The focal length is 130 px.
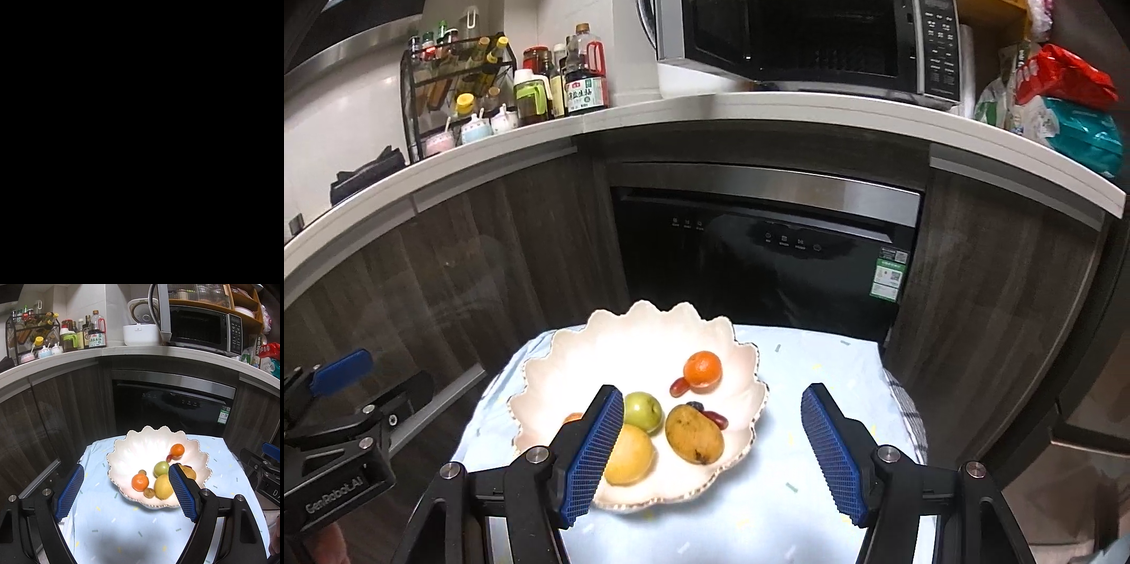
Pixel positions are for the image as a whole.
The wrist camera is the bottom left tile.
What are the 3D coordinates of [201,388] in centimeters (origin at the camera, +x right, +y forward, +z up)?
(26.1, 50.0, 14.8)

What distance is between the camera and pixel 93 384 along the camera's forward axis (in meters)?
0.583

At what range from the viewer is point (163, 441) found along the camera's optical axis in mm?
444

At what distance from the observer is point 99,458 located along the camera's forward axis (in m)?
0.406

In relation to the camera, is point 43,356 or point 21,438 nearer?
point 21,438

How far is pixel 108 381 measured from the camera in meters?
0.645

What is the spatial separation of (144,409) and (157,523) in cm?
51.5

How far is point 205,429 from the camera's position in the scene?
1.914 ft

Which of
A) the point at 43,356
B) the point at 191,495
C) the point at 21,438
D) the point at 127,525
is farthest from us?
the point at 43,356

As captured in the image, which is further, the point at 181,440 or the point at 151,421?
the point at 151,421

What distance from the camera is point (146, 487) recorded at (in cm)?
30.2

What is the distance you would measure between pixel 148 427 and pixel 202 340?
57.9 cm

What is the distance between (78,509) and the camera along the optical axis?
9.82 inches

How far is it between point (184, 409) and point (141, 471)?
36.2 cm

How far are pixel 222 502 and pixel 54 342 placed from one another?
35.84 inches

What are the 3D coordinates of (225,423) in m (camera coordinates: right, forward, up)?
(0.396, 0.524, 0.006)

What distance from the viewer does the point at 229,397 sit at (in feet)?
1.519
